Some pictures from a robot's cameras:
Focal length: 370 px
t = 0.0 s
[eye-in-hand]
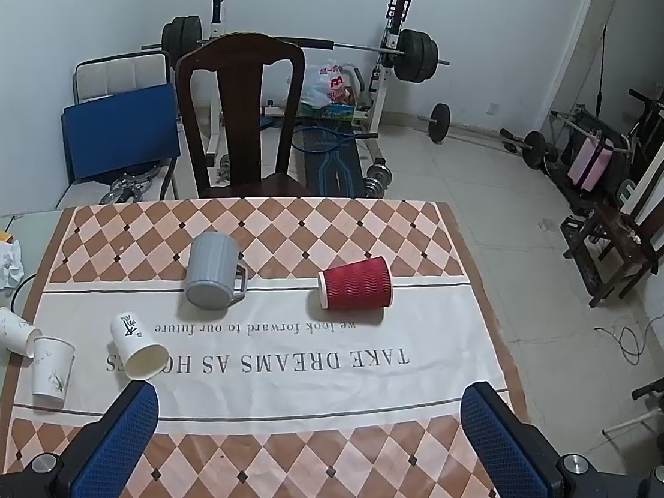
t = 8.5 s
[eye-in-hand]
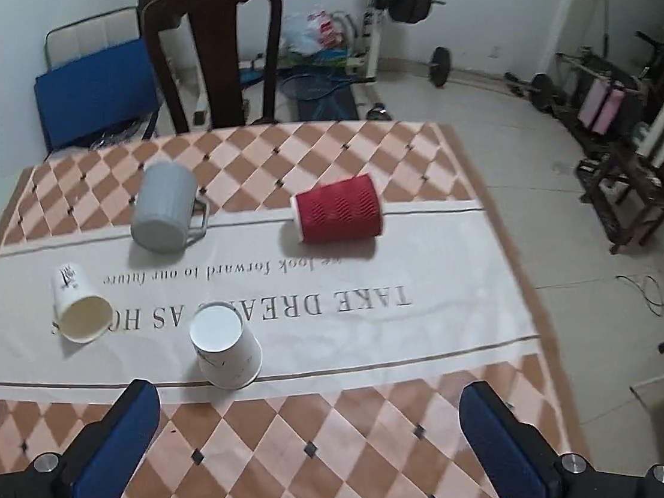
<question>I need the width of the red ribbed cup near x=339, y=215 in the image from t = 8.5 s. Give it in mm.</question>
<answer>Just about 108 mm.</answer>
